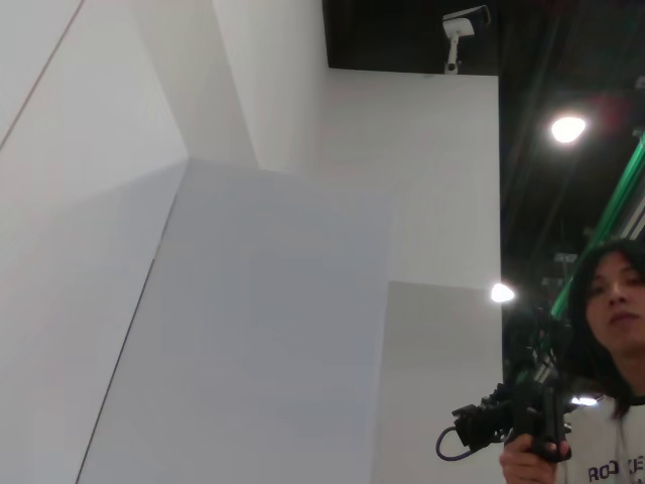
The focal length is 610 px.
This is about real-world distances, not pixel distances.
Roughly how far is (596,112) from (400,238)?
6.477 ft

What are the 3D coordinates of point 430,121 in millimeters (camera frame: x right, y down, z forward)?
(463, -501, 2485)

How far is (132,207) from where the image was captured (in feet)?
3.049

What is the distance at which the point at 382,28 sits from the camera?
2.649m

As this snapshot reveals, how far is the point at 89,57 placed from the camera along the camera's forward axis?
2.565ft

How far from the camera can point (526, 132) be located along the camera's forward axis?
12.318 ft

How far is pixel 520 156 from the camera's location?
3.907 meters

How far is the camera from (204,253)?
3.364 ft

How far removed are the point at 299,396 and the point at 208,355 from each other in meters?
0.153

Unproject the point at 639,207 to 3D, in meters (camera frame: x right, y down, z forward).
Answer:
(1.660, -0.197, 3.184)

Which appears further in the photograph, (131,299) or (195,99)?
(195,99)

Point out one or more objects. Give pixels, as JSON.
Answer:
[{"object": "person", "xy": [605, 353]}]

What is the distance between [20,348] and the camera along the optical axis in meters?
0.694

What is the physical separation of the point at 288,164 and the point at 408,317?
63.9cm

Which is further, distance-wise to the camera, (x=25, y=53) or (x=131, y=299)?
(x=131, y=299)

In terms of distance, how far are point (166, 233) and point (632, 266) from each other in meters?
0.819

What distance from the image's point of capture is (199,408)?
2.895 feet

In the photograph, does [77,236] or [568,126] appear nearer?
[77,236]
